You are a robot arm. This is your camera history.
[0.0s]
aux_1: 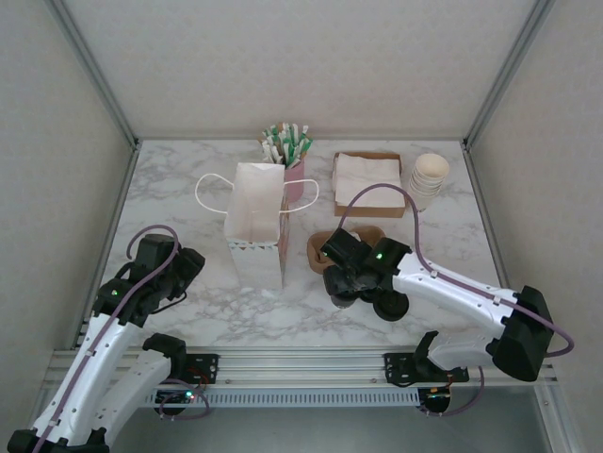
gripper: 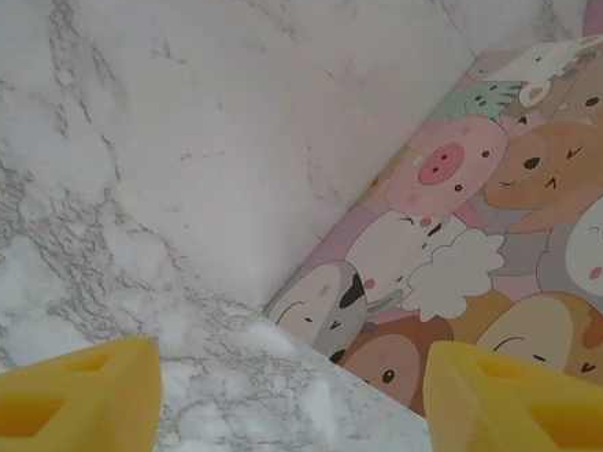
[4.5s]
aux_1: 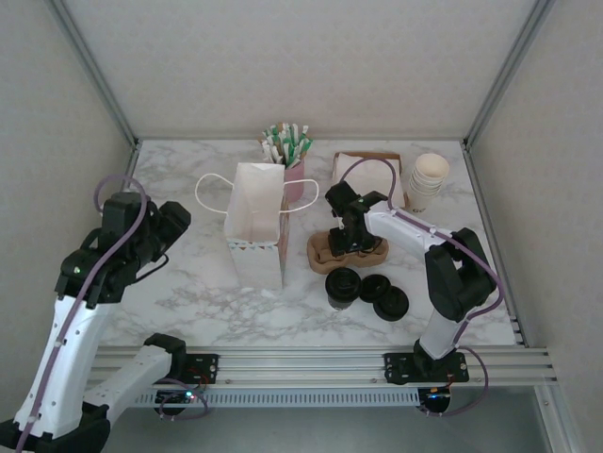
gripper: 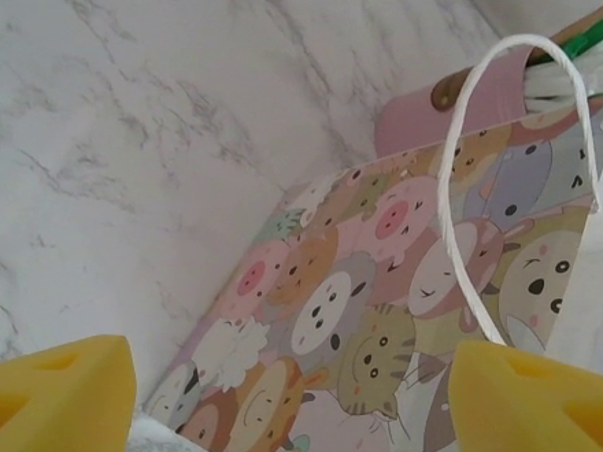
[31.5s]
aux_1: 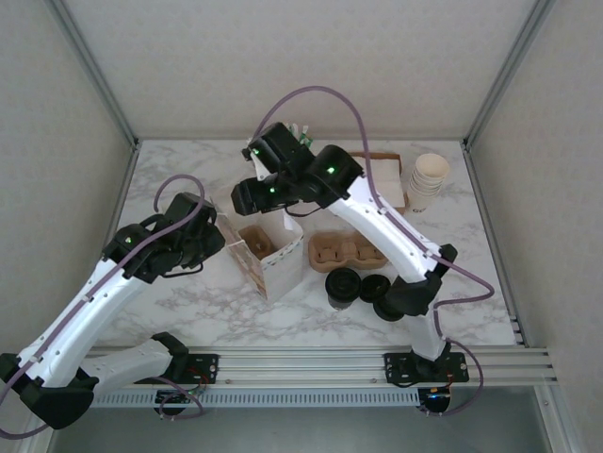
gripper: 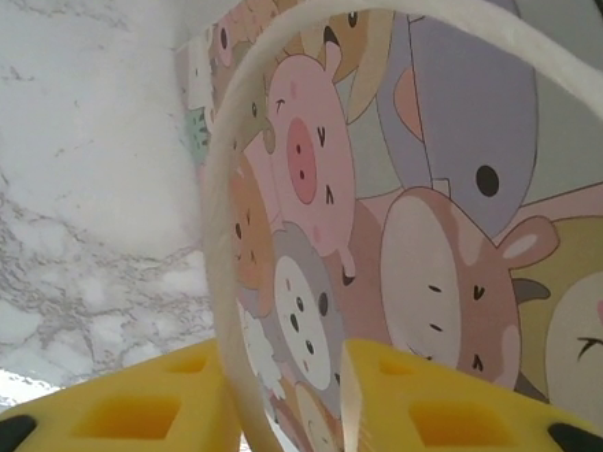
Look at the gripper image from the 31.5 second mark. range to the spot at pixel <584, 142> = 0.084 m
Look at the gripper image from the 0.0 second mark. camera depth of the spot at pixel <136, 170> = 0.222 m
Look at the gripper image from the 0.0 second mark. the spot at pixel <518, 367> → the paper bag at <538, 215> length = 0.142 m
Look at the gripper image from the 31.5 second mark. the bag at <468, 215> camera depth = 0.109 m
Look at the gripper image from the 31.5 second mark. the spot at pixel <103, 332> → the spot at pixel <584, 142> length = 0.281 m
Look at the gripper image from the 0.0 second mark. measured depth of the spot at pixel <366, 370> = 0.209 m
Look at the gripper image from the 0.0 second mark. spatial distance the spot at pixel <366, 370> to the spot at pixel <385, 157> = 0.129 m
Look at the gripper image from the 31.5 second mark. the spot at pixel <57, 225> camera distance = 0.288 m
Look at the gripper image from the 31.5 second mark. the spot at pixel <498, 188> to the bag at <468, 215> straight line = 0.010 m
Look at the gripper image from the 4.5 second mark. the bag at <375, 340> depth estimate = 0.244 m
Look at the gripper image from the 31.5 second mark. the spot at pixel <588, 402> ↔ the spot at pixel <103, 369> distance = 0.273 m
